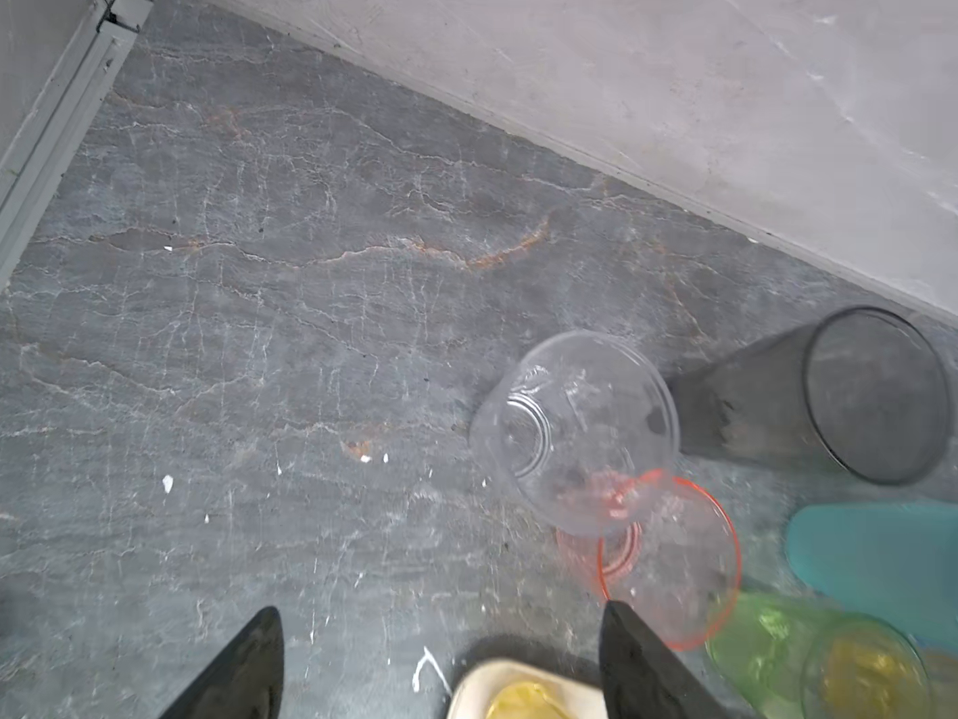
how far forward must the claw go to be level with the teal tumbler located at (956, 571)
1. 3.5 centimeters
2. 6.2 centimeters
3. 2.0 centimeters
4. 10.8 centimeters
4.

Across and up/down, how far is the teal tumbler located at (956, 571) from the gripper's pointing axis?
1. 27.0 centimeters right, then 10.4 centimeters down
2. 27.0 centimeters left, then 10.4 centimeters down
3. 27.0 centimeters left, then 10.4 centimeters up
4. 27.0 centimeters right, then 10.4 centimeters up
1.

